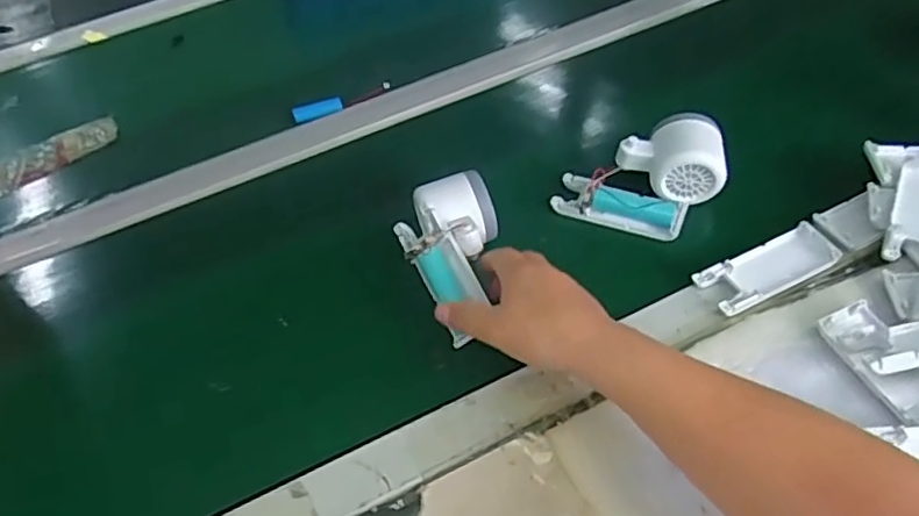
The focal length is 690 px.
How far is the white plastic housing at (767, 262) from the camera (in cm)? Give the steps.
Endpoints: (717, 306), (838, 247)
True size: about 10.0 cm
Size in pixels = sqrt((838 - 717)^2 + (306 - 247)^2) = 135 px
Distance = focal length * true size / size in pixels = 690 * 10.0 / 135 = 51.1 cm
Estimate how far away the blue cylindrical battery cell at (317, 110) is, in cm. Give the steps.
Endpoints: (293, 117), (342, 102)
True size: about 5.2 cm
Size in pixels = sqrt((342 - 293)^2 + (117 - 102)^2) = 51 px
Distance = focal length * true size / size in pixels = 690 * 5.2 / 51 = 70.4 cm
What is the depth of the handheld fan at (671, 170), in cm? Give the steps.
Endpoints: (559, 214), (716, 123)
True size: about 14.8 cm
Size in pixels = sqrt((716 - 559)^2 + (214 - 123)^2) = 181 px
Distance = focal length * true size / size in pixels = 690 * 14.8 / 181 = 56.4 cm
